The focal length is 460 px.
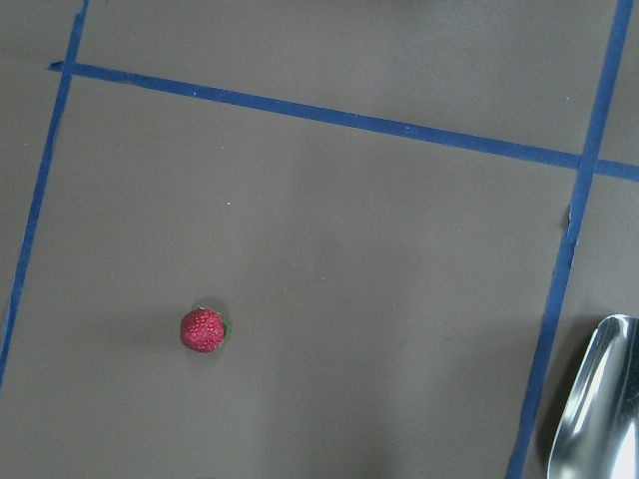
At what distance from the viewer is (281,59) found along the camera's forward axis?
34.4cm

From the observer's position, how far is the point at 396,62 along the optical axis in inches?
13.02

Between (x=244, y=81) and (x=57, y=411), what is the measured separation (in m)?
0.299

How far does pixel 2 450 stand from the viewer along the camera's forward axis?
1.224ft

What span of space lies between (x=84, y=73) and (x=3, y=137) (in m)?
0.088

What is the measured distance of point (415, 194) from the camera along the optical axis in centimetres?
32.7

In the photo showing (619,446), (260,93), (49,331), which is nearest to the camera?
(619,446)

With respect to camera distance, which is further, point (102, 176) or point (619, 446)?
point (102, 176)

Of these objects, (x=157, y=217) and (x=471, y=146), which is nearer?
(x=471, y=146)

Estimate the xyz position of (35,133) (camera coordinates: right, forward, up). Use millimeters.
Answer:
(-233, 375, 85)

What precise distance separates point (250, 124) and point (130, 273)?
0.488 ft

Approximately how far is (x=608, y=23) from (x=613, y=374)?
232 millimetres

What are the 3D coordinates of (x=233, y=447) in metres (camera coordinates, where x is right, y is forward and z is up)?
(-0.065, 0.343, -0.156)

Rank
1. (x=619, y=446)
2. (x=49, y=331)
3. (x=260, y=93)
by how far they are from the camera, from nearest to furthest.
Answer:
(x=619, y=446)
(x=260, y=93)
(x=49, y=331)

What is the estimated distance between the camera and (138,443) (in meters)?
0.355

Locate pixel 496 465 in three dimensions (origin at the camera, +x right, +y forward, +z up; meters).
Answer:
(0.120, 0.314, -0.155)

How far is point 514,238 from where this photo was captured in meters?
0.315

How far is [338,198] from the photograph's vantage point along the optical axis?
0.335 m

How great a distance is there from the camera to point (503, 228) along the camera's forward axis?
317 mm

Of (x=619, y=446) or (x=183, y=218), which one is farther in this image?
(x=183, y=218)

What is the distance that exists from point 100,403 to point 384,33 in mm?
354

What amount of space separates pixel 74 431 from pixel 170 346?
0.349 ft

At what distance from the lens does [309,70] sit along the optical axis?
1.118ft
